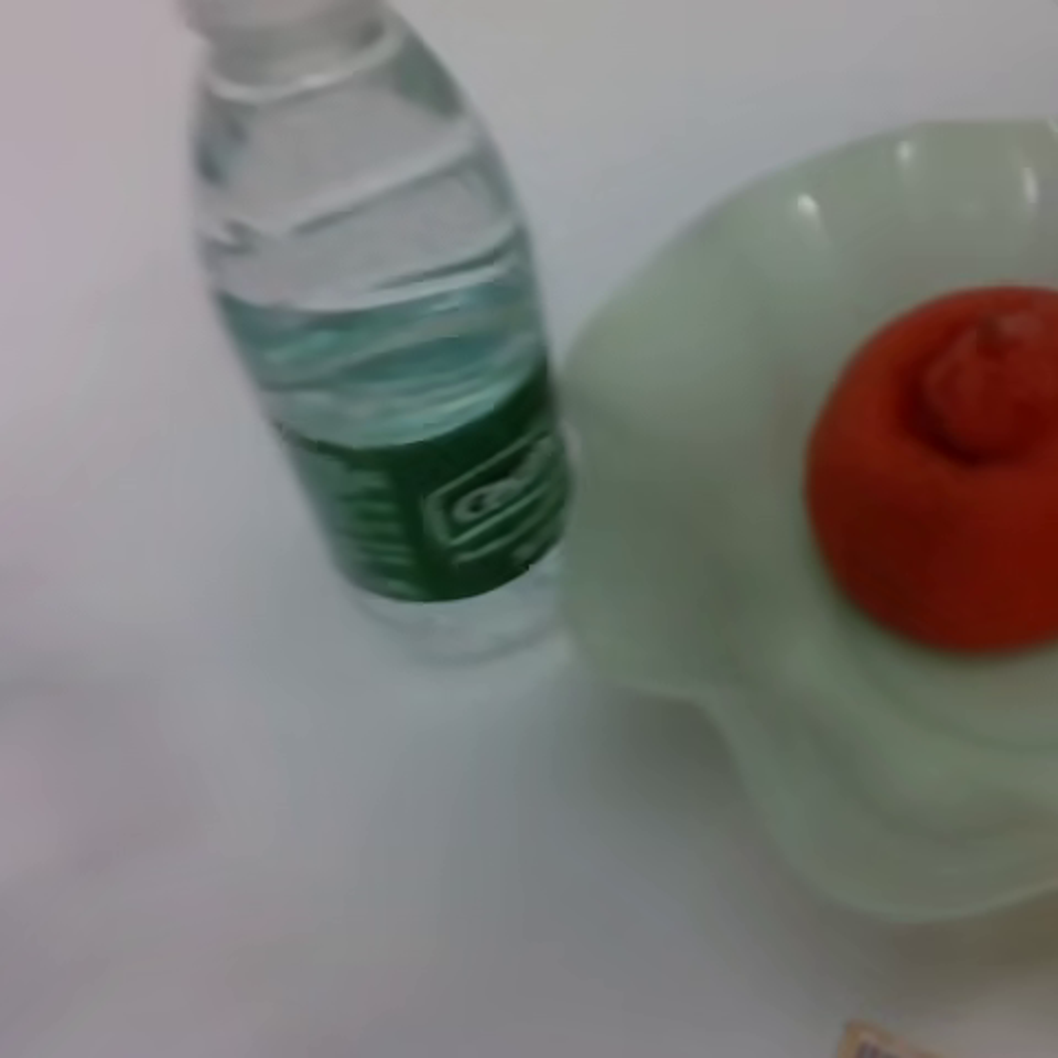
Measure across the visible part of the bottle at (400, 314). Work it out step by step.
Physical span ≈ 5.7 cm
Opposite edges: (232, 343), (538, 291)
Span in the image = √((538 - 232)² + (343 - 291)²) = 310 px
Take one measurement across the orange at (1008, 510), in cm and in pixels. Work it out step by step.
Physical span ≈ 8.4 cm
Opposite edges: (937, 298), (1051, 639)
Span in the image = √((1051 - 937)² + (639 - 298)²) = 360 px
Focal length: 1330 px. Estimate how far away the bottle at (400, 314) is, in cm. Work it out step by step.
Depth = focal length × physical span / span in the image = 1330 × 5.7 / 310 = 24.5 cm
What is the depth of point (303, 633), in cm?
32.7
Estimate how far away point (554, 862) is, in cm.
28.8
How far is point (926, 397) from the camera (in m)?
0.290
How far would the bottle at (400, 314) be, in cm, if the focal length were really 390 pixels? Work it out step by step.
Depth = focal length × physical span / span in the image = 390 × 5.7 / 310 = 7.2 cm
